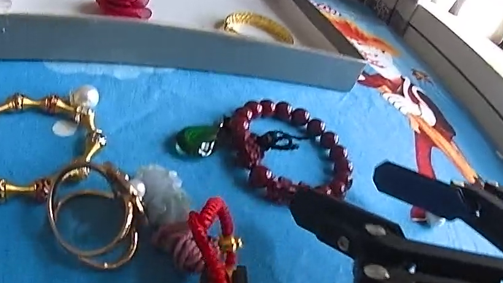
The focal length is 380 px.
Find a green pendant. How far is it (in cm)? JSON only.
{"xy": [196, 141], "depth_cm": 19.3}
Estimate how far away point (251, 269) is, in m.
0.161
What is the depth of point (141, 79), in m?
0.222
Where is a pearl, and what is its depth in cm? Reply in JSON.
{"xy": [84, 97], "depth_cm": 18.3}
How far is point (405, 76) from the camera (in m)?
0.397
